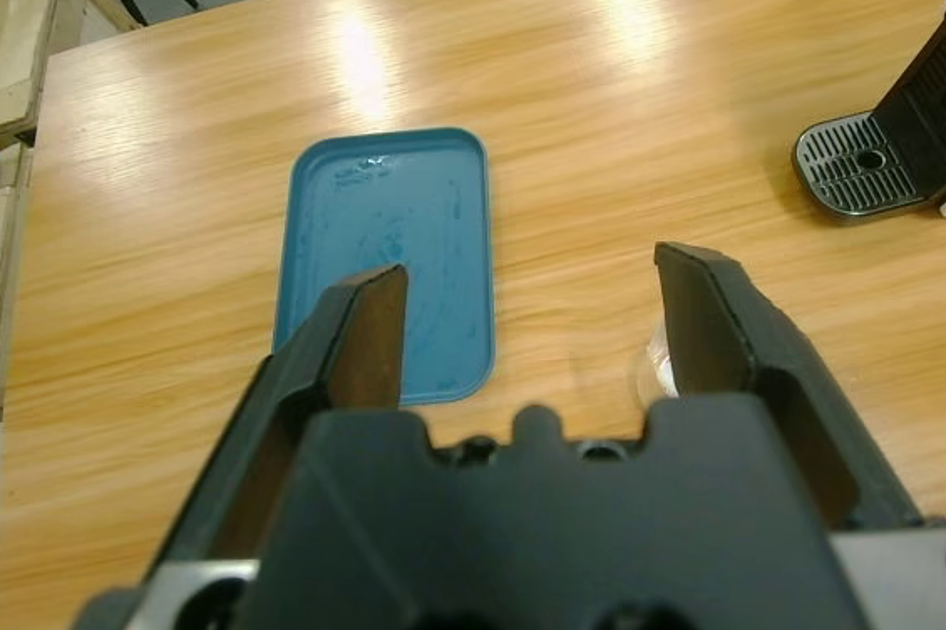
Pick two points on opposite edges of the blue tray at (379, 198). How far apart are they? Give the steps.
Physical span ≈ 17.2 cm
Edge pixels: (282, 265), (491, 265)
Span in the image = 491 − 282 = 209 px
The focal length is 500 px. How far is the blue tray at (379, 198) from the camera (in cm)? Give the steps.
Distance from the camera = focal length × physical span / span in the image = 500 × 17.2 / 209 = 41.1 cm
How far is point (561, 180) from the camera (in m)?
0.420
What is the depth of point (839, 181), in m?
0.372
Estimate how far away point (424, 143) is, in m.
0.437
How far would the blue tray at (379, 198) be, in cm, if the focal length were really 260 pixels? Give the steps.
Distance from the camera = focal length × physical span / span in the image = 260 × 17.2 / 209 = 21.4 cm
